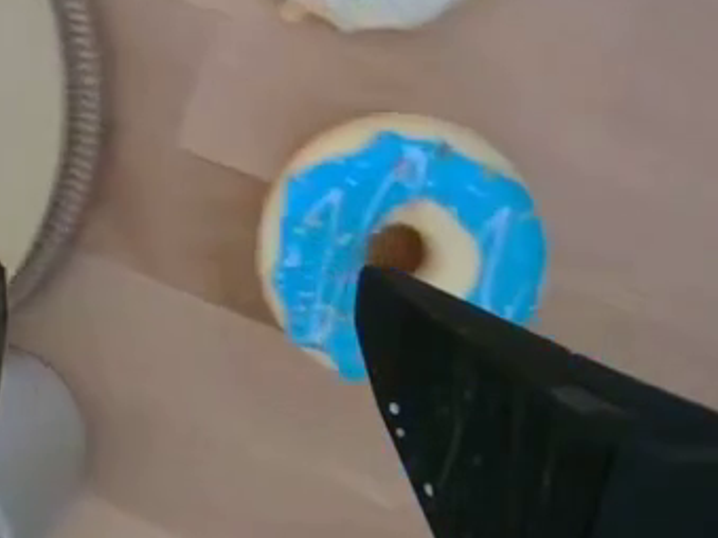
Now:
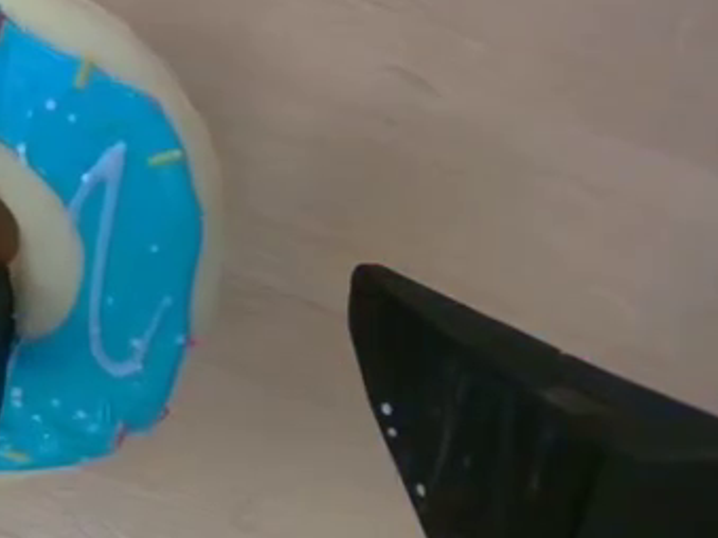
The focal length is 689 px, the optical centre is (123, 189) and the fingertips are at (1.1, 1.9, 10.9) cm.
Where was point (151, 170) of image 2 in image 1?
[527, 223]
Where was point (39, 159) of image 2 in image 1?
[462, 215]
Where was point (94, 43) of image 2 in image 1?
[493, 159]
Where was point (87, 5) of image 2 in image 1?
[478, 136]
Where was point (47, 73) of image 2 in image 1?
[469, 172]
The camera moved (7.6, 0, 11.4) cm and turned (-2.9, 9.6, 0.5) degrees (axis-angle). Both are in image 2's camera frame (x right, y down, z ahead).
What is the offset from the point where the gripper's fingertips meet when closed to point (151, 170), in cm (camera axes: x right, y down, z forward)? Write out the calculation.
Same point in image 1: (527, 223)
Lens distortion: small
Without the rotation = (527, 223) rotated by (2.9, -9.6, -0.5) degrees = (384, 184)
Disparity in x = 384 - 151 = 233 px
Pixels from centre = 384 - 123 = 261 px
Depth = (focal length * move right - pixels from centre * move ahead) / disparity = (689 * 7.6 - 261 * 11.4) / 233 = (5236.4 - 2975.4) / 233 = 2261 / 233 = 9.7 cm
Right of the camera = (x - centre x) * depth / focal length = (151 - 123) * 9.7 / 689 = 0.4 cm
Down from the camera = (y - centre y) * depth / focal length = (170 - 189) * 9.7 / 689 = -0.3 cm
Offset = (right, down, depth) - fingertips = (0.4, -0.3, 9.7) - (1.1, 1.9, 10.9) = (-0.7, -2.2, -1.2) cm
Between the fingers? no
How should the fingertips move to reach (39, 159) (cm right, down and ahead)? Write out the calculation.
Same point in image 1: (462, 215)
Lens distortion: small
Without the rotation = (462, 215) rotated by (2.9, -9.6, -0.5) degrees = (328, 177)
Disparity in x = 328 - 39 = 289 px
Pixels from centre = 328 - 123 = 205 px
Depth = (focal length * move right - pixels from centre * move ahead) / disparity = (689 * 7.6 - 205 * 11.4) / 289 = (5236.4 - 2337) / 289 = 2899.4 / 289 = 10.0 cm
Right of the camera = (x - centre x) * depth / focal length = (39 - 123) * 10.0 / 689 = -1.2 cm
Down from the camera = (y - centre y) * depth / focal length = (159 - 189) * 10.0 / 689 = -0.4 cm
Offset = (right, down, depth) - fingertips = (-1.2, -0.4, 10.0) - (1.1, 1.9, 10.9) = (-2.3, -2.3, -0.9) cm
Between the fingers? no
